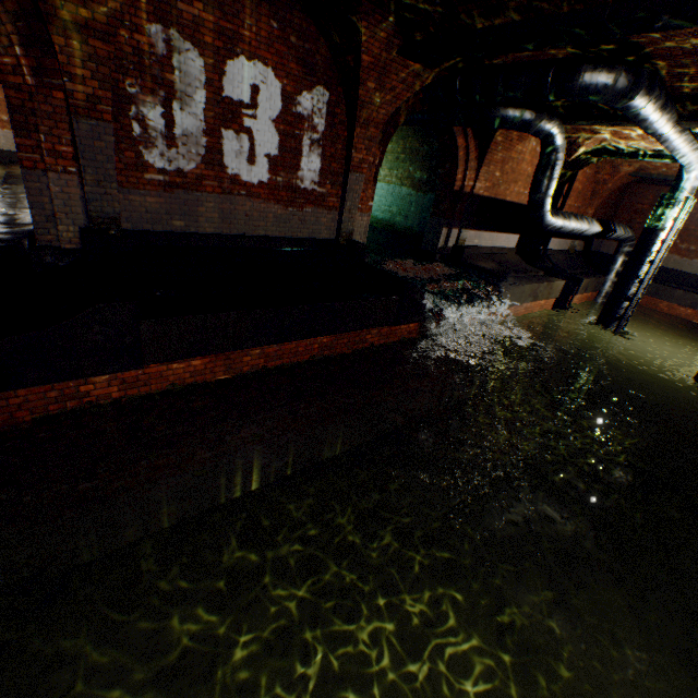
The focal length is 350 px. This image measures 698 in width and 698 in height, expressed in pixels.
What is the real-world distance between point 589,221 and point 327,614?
13.6m

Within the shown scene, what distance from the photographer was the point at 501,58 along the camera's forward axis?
691 centimetres

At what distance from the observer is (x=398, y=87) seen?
283 inches

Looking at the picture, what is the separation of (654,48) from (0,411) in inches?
420

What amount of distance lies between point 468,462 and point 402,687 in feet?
19.6

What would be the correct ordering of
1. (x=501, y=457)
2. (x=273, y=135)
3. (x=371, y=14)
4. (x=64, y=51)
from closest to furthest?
(x=64, y=51), (x=371, y=14), (x=273, y=135), (x=501, y=457)

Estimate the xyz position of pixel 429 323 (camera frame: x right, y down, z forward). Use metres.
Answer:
(2.07, -0.66, 9.01)

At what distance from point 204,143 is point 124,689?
870 cm

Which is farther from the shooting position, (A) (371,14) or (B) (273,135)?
(B) (273,135)

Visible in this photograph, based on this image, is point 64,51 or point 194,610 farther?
point 194,610

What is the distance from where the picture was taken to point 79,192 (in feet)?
17.5

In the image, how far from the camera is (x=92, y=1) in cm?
435

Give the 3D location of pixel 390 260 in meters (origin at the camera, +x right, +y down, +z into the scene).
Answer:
(1.46, -3.09, 12.15)

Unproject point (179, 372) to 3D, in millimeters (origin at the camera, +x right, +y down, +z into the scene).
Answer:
(-2599, 359, 5348)

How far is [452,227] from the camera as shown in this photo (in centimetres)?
1130

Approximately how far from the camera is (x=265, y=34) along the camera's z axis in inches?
236

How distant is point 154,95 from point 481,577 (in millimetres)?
11058

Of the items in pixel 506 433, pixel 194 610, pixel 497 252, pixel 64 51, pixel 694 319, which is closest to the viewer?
pixel 64 51

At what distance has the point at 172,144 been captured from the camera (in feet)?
19.3

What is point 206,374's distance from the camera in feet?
18.6

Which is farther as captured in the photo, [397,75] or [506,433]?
[506,433]

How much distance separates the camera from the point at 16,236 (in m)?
7.09

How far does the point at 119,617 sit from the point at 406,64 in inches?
433
